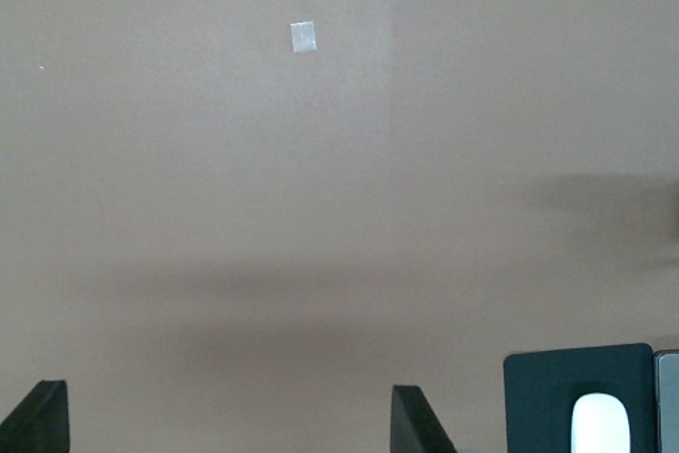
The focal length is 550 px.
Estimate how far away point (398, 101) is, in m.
0.57
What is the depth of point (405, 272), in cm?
58.6
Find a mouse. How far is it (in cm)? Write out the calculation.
Location: (599, 429)
Endpoints: (572, 438), (630, 441)
Apparent size = sqrt((630 - 572)^2 + (441 - 438)^2) = 58 px
Real size: about 6.0 cm
Distance from the camera = focal length * real size / apparent size = 550 * 6.0 / 58 = 56.9 cm
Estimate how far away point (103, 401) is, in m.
0.61
